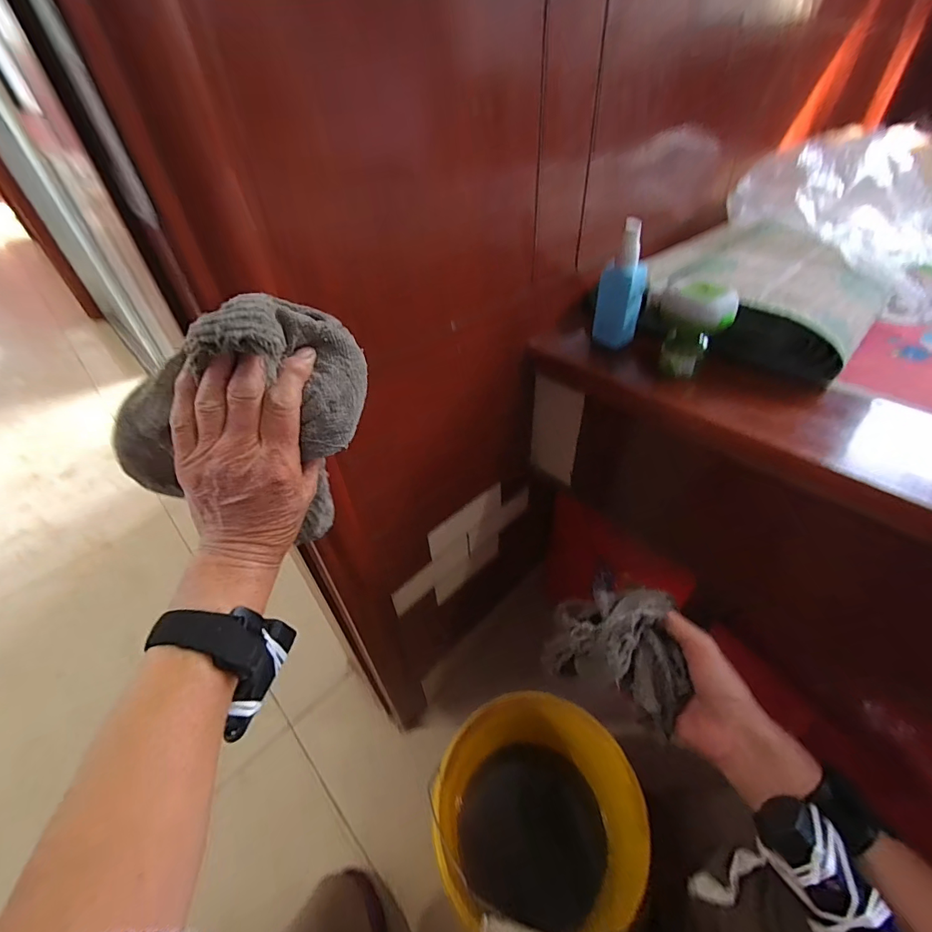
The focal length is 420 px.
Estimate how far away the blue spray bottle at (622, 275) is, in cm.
45.7
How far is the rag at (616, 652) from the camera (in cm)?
35.5
